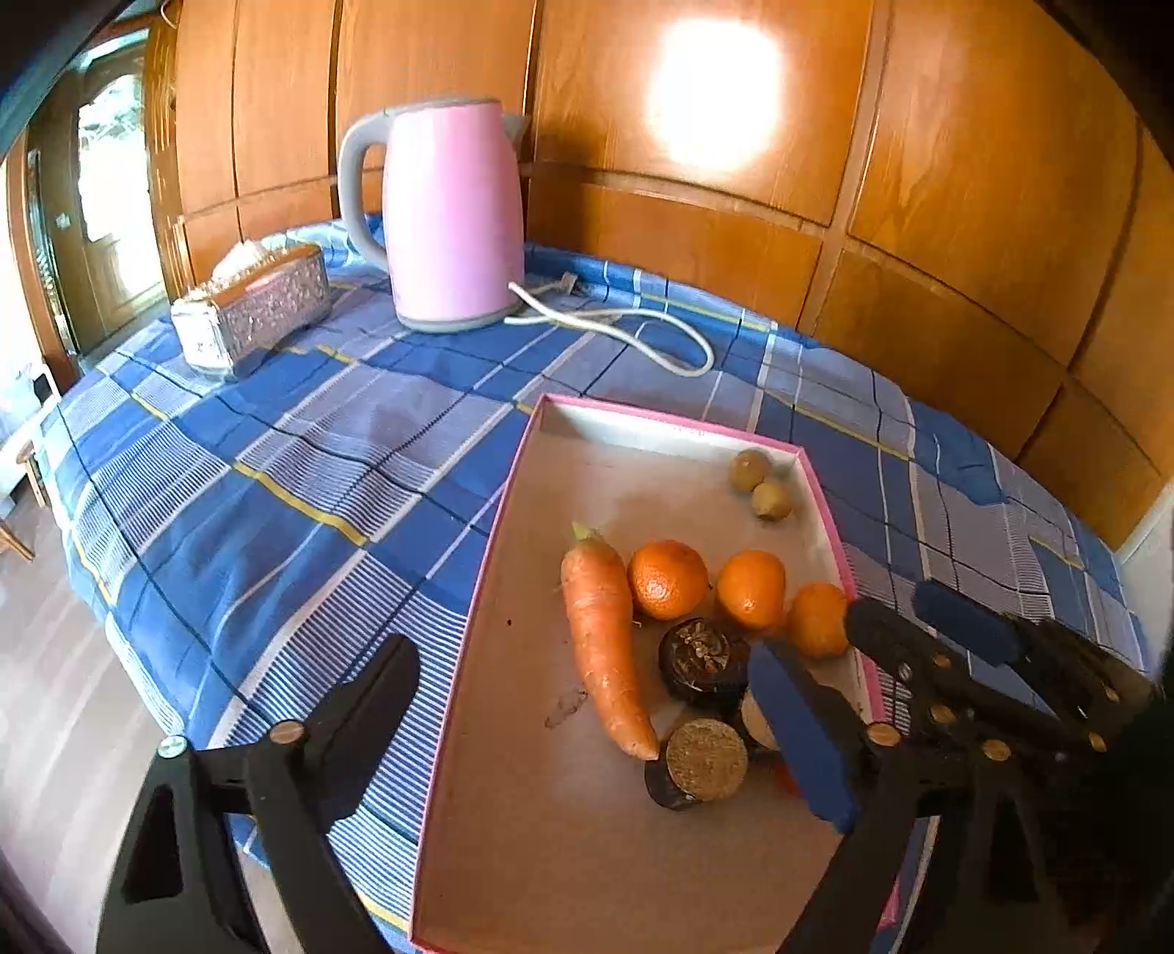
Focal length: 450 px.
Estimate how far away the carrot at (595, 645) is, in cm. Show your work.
True size ≈ 2.4 cm
Endpoints: (574, 649), (632, 639)
Size in pixels = √((632 - 574)² + (649 - 639)²) = 59 px
Depth = focal length · true size / size in pixels = 450 · 2.4 / 59 = 18.3 cm
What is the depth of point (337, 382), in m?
0.342
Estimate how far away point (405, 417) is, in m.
0.310
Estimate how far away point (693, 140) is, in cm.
36.3
